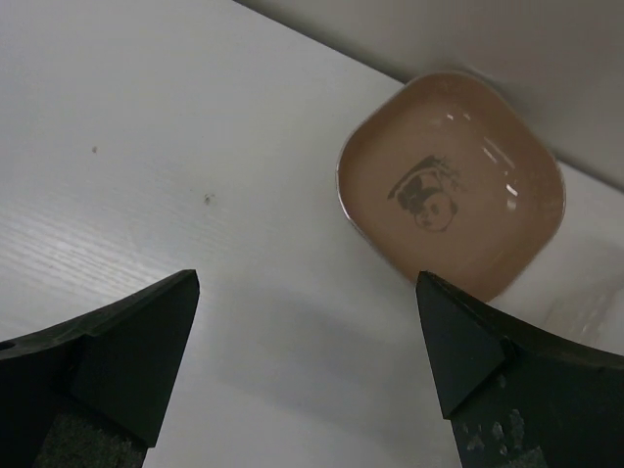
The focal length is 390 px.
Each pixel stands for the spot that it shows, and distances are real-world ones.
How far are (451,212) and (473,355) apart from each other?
204 millimetres

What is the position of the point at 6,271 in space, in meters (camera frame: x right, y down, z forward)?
(-0.189, 0.023, 0.239)

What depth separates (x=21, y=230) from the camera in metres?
0.244

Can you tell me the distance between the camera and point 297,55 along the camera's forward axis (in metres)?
0.287

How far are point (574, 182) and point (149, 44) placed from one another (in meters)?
0.344

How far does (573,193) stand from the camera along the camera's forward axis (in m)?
0.303

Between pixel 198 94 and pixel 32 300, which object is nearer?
pixel 32 300

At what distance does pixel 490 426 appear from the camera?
85 millimetres

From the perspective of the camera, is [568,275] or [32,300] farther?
[568,275]

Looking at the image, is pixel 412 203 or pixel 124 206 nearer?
pixel 124 206

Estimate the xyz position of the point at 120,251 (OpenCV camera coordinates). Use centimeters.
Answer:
(-12.4, 1.1, 25.0)

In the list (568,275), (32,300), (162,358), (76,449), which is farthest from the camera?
(568,275)

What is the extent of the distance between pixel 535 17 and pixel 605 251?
198 millimetres

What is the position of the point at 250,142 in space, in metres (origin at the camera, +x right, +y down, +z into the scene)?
(-0.044, -0.065, 0.272)

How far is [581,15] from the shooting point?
19.5cm

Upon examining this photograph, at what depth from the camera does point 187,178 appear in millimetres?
263

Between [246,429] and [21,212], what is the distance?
199 millimetres

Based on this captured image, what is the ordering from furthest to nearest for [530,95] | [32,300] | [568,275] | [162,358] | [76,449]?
[568,275] > [530,95] > [32,300] > [162,358] > [76,449]

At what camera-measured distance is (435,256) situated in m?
0.276

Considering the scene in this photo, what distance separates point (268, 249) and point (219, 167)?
6.6cm

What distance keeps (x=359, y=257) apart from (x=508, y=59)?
6.38 inches

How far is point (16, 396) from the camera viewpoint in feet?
0.207

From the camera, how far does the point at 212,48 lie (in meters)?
0.279
